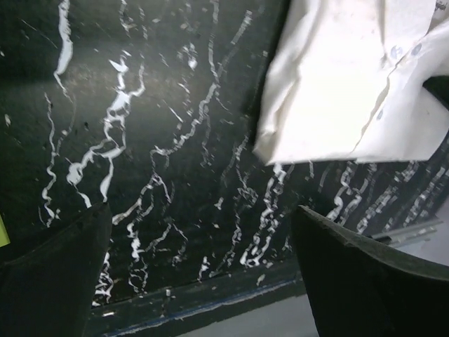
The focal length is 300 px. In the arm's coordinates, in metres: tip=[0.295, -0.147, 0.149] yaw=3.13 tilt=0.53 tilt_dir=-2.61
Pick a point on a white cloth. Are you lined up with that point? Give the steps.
White cloth: pixel (349, 109)
Spot straight below the gripper: (131, 112)
Offset right in the image ≈ 0.218 m
Offset up in the image ≈ -0.025 m
Image right, in the arm's axes = (cos(yaw), sin(yaw)) = (cos(3.13), sin(3.13)) = (-1.000, 0.012)
Image up, in the arm's axes = (-sin(yaw), cos(yaw)) = (-0.012, -1.000)
Move = offset right × image right + offset up × image up = 0.218 × (-1.000, 0.012) + (-0.025) × (-0.012, -1.000) = (-0.218, 0.028) m
New position = tip + move = (0.295, -0.147) + (-0.218, 0.028) = (0.077, -0.119) m
Length of the move = √((-0.218)² + 0.028²) = 0.220 m
Lined up (within 0.02 m)? 0.220 ≥ 0.02, so no
